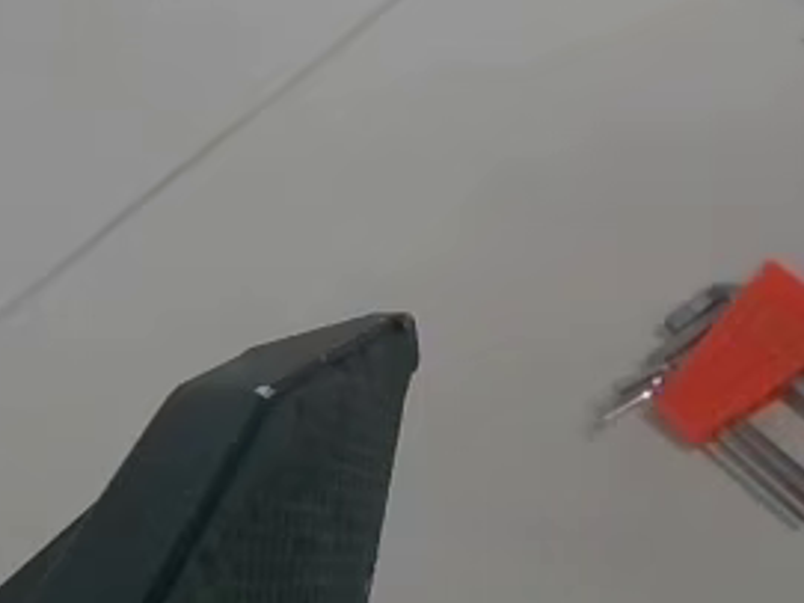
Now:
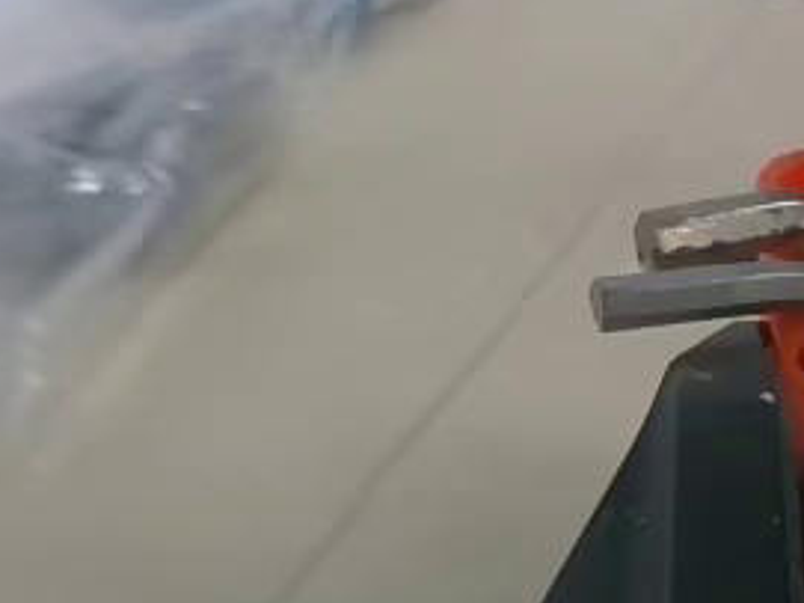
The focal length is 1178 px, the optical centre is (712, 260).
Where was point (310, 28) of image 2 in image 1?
out of view
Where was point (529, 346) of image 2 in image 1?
out of view
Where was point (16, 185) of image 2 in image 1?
out of view
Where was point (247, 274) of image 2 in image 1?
out of view
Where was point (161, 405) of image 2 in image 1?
out of view
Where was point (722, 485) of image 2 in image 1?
on the gripper
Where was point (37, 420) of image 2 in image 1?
out of view
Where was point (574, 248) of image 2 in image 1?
out of view
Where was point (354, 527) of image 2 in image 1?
out of view
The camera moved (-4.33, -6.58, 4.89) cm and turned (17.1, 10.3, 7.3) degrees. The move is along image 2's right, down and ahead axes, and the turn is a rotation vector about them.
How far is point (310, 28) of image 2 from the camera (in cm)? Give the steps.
In image 1: out of view, so can't triangulate
Estimated depth ≈ 65.2 cm
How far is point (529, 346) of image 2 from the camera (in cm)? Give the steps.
In image 1: out of view, so can't triangulate
Estimated depth ≈ 42.2 cm
